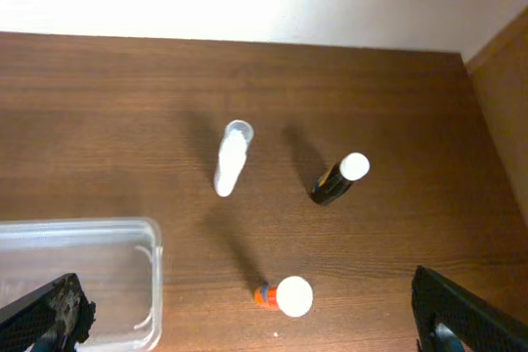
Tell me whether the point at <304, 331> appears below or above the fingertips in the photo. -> Below.
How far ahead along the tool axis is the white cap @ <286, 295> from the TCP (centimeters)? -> 15.0 cm.
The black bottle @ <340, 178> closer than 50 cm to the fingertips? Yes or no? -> Yes.
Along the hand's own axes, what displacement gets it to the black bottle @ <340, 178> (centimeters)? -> Right: 13.2 cm, then down: 9.9 cm, then forward: 29.3 cm.
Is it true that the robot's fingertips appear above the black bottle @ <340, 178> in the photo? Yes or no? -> No.
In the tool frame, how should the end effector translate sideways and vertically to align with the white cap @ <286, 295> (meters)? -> Right: 0.048 m, then down: 0.153 m.
